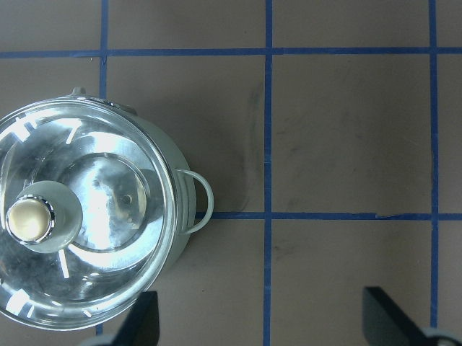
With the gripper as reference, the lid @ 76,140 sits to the left.
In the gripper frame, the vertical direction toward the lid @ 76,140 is up.
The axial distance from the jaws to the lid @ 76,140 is 27.8 centimeters.
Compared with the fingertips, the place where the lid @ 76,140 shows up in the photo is higher.
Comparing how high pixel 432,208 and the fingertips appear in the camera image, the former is higher.
